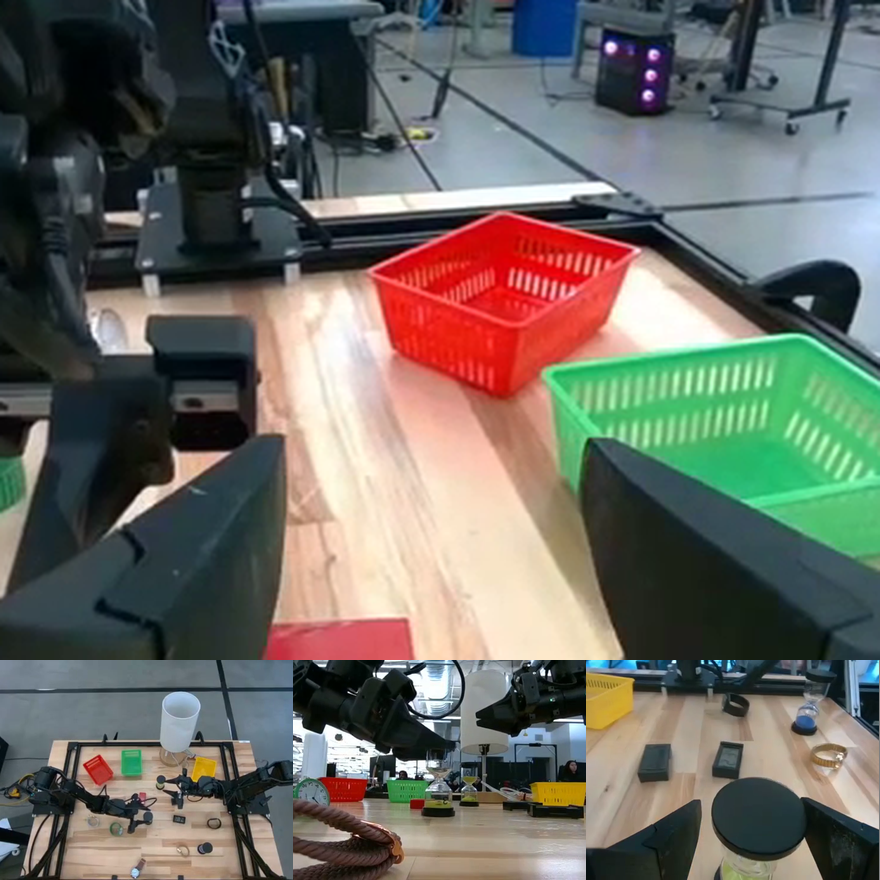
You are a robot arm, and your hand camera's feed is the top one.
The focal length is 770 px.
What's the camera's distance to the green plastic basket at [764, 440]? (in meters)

0.408 m or so.

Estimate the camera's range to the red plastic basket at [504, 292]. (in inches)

Somewhere near 22.6 in.

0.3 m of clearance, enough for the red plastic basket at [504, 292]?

yes

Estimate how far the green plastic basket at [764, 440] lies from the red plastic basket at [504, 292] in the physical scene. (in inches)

Roughly 8.6 in in a straight line.

